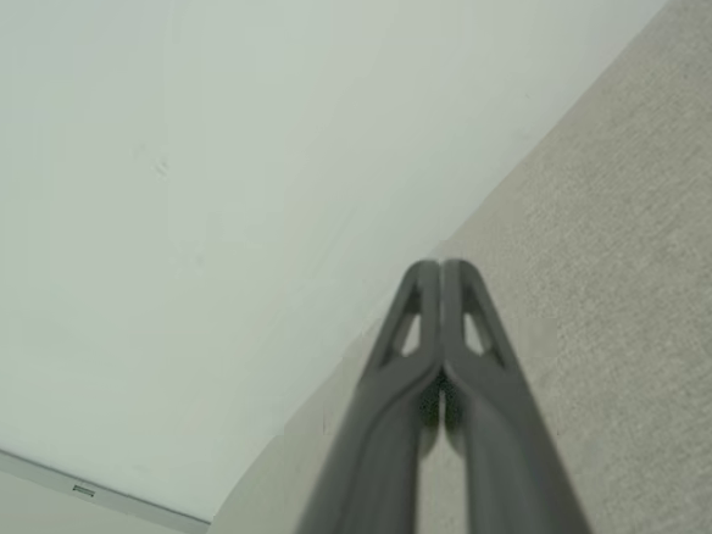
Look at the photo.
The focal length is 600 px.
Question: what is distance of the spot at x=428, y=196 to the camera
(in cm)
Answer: It's roughly 69.2 cm from the lens.

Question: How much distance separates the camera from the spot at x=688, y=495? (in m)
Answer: Around 0.178 m.

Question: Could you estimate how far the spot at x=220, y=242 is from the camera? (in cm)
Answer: About 78.7 cm.

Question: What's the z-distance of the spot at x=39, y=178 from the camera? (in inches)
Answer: Maybe 30.5 in.

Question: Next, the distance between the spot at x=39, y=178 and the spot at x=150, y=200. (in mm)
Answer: Somewhere around 138 mm.

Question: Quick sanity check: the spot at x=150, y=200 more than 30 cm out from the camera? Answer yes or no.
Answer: Yes.

